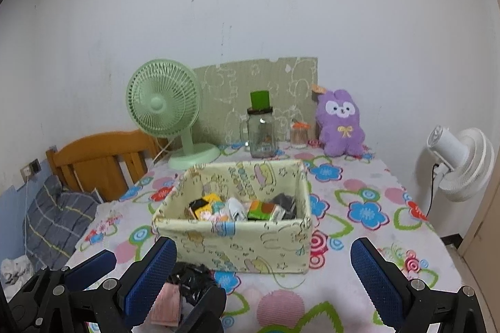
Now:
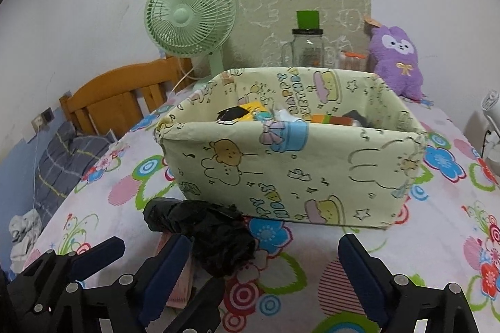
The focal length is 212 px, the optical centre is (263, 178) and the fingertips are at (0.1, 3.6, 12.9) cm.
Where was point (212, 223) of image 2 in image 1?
[191, 275]
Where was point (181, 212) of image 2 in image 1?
[172, 270]
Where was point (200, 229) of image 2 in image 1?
[183, 279]
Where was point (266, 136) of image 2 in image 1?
[214, 229]
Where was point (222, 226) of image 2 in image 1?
[196, 277]
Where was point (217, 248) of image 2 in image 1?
[194, 290]
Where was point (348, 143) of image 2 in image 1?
[258, 231]
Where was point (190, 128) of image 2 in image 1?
[173, 223]
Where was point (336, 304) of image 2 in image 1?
[268, 320]
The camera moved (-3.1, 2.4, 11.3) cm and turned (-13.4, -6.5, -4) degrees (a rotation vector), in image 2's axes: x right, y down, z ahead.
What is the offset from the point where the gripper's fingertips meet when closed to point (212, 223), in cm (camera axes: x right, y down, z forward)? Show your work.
Same point in image 1: (191, 275)
Lens distortion: too large to triangulate
Depth by eye ~ 14.9 cm
Right of the camera = (x - centre x) * depth / focal length = (212 - 263) * 14.9 / 212 = -3.6 cm
Down from the camera = (y - centre y) * depth / focal length = (223 - 178) * 14.9 / 212 = 3.2 cm
From the fingertips = (right, down, depth) - fingertips = (-3.6, 3.2, 14.9) - (0.1, 3.6, 12.9) = (-3.7, -0.4, 2.0) cm
Between the fingers? no
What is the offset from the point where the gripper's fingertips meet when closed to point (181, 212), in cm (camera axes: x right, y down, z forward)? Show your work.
Same point in image 1: (172, 270)
Lens distortion: too large to triangulate
Depth by eye ~ 14.6 cm
Right of the camera ~ -6.0 cm
Down from the camera ~ 2.5 cm
From the fingertips = (right, down, depth) - fingertips = (-6.0, 2.5, 14.6) - (0.1, 3.6, 12.9) = (-6.1, -1.1, 1.7) cm
Between the fingers? no
